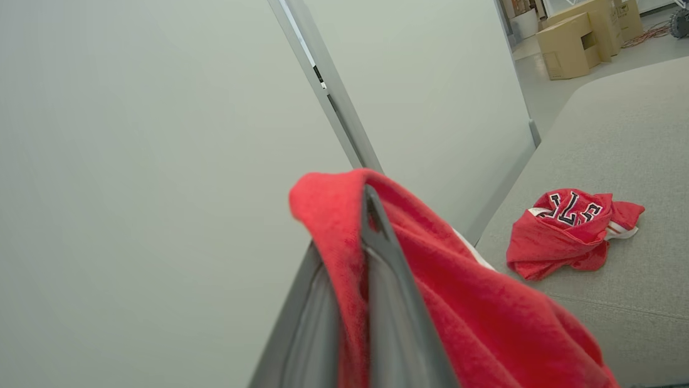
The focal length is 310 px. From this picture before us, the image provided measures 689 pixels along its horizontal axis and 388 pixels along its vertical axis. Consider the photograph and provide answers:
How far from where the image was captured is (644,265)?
0.411 metres

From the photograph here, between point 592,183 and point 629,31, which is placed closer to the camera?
point 592,183

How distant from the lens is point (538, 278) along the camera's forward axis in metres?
0.487

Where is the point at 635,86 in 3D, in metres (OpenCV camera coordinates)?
(0.833, -0.305, 0.821)

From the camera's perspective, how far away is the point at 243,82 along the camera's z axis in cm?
56.8

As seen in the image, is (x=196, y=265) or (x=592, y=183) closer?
(x=196, y=265)

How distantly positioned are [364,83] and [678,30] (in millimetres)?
2799

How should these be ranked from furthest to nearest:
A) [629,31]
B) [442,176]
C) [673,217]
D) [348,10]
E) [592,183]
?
[629,31], [442,176], [348,10], [592,183], [673,217]

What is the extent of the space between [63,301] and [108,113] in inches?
10.65

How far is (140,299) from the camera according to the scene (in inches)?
18.50

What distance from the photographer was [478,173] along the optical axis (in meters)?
1.071

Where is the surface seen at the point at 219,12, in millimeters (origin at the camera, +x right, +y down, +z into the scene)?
(-226, -330, 528)

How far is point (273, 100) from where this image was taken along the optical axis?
0.607 meters

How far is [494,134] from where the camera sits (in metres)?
1.144

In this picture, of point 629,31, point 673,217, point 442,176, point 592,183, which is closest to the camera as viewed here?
point 673,217

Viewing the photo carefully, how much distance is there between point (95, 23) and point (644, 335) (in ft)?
2.843

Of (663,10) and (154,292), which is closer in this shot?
(154,292)

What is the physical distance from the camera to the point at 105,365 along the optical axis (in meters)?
0.441

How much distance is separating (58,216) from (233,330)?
0.327 m

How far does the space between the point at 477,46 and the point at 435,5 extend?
255mm

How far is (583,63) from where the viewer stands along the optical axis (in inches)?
88.10

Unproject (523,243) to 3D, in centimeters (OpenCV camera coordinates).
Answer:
(28.9, 7.9, 49.1)

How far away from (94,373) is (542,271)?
68.8 centimetres
